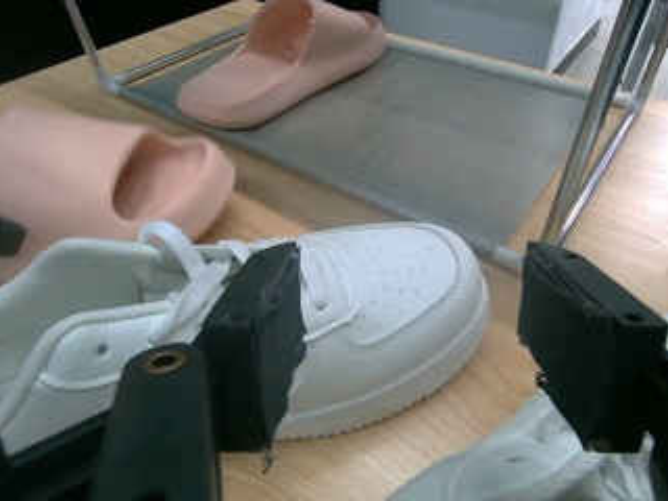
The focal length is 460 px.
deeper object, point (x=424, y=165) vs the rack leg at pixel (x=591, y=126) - point (x=424, y=165)
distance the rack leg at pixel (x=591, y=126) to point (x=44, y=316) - 259 mm
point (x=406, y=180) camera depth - 354 mm
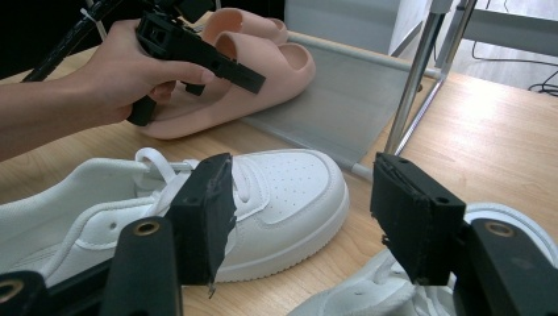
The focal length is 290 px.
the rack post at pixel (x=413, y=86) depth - 214 mm
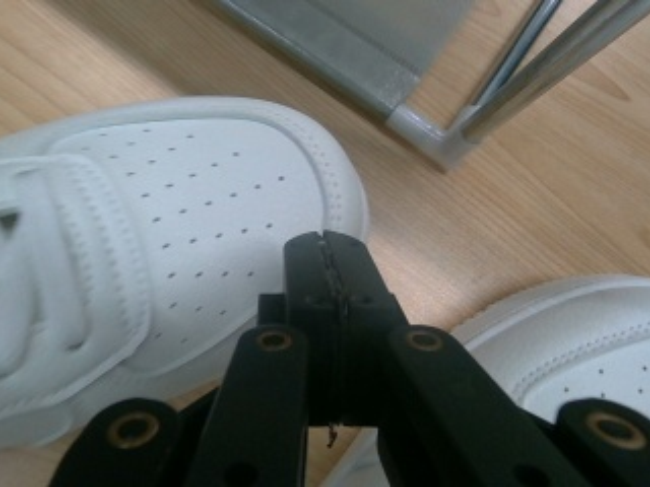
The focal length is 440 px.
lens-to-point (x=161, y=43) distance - 189 mm
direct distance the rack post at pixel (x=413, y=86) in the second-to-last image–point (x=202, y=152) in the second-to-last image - 231 mm
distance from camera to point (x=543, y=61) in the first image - 1615 mm
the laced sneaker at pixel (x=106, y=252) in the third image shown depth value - 106 mm
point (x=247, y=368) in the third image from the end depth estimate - 73 mm
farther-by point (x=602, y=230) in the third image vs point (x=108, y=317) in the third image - 102 mm
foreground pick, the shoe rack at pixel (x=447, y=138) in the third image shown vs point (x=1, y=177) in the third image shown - point (x=1, y=177) in the third image shown
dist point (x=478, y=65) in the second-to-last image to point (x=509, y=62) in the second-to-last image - 212 mm
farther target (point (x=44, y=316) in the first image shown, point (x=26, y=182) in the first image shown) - point (x=26, y=182) in the first image shown
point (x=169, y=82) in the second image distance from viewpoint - 283 mm
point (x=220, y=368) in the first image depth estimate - 74 mm
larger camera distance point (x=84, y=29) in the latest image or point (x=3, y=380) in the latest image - point (x=84, y=29) in the latest image
